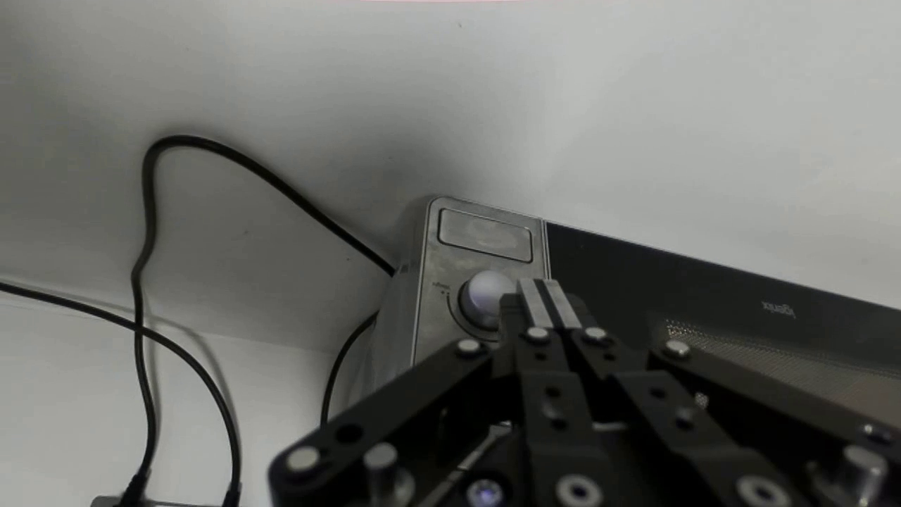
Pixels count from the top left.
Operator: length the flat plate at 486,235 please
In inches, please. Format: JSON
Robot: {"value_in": 2.4}
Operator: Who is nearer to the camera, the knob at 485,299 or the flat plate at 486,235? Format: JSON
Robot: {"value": "knob"}
